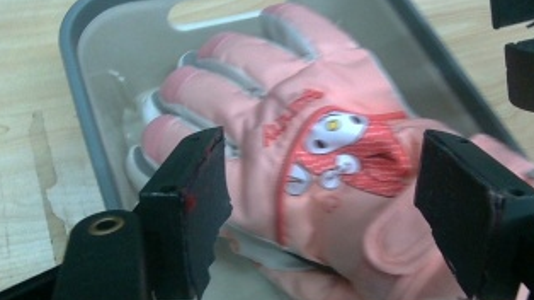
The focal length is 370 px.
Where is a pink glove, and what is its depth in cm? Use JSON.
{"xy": [295, 89], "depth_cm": 15.0}
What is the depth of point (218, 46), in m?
0.183
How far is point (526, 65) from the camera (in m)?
0.108
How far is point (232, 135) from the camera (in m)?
0.152
